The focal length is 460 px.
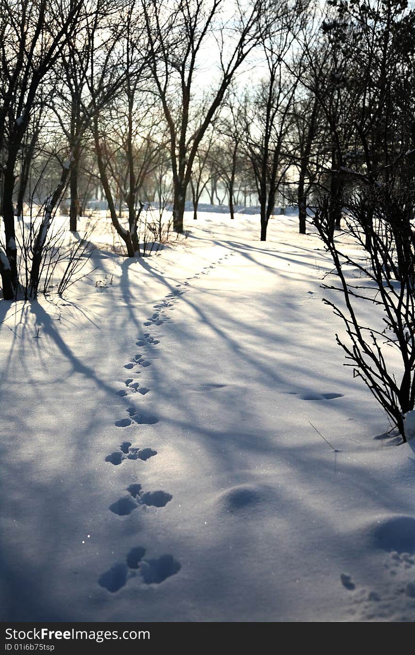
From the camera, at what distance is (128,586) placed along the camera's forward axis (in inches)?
66.5

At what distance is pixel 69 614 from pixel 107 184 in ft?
34.8

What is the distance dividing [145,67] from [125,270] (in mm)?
3876

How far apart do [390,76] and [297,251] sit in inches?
344

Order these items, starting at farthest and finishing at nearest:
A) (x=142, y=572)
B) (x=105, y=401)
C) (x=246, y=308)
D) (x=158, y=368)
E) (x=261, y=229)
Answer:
(x=261, y=229), (x=246, y=308), (x=158, y=368), (x=105, y=401), (x=142, y=572)

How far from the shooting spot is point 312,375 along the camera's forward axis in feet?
11.7

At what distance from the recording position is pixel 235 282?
7980mm

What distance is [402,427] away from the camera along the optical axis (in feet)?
7.84

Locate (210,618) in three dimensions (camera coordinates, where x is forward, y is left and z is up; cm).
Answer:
(154, -1, -97)

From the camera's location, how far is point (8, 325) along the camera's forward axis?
5.04 metres

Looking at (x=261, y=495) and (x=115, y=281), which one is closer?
(x=261, y=495)

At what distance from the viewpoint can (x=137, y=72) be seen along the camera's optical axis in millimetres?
6035

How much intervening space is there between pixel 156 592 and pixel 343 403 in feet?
5.90

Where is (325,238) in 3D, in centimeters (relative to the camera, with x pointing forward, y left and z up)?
(230, -58, 44)

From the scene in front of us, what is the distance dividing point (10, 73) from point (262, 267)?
223 inches

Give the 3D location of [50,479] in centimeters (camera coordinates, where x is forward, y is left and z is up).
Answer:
(232, 78, -76)

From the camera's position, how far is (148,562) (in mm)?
1793

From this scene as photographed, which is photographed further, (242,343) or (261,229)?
(261,229)

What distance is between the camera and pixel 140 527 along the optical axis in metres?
1.98

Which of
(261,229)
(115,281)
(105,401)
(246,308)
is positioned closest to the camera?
(105,401)

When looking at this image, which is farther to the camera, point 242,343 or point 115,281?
point 115,281

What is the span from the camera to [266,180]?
66.3 feet

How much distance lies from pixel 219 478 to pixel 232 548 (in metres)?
0.48
